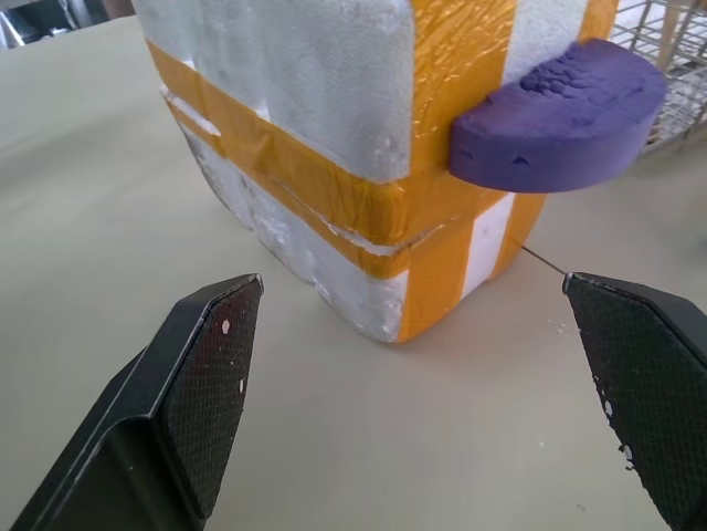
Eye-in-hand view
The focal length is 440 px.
Checking: how far is pixel (93, 437) from my camera right now? Report lengths in centimetres. Leave out the unit.
=> 5.4
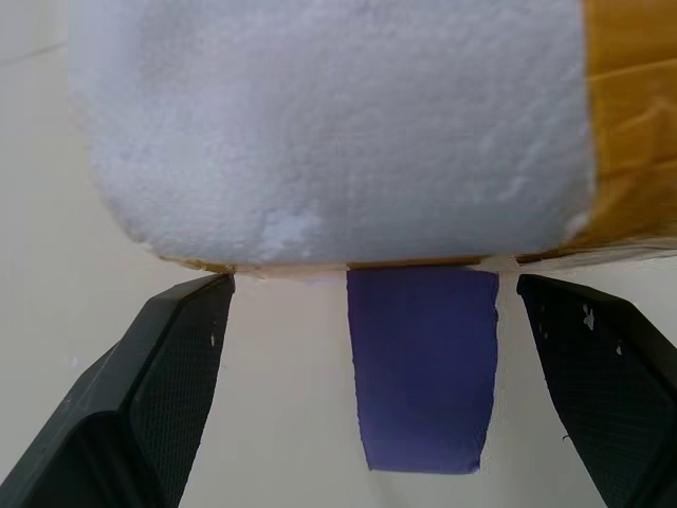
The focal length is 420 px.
Checking: how far is pixel (596, 295) from my camera right now? Report lengths in centimetres. Leave out the unit.
=> 7.9
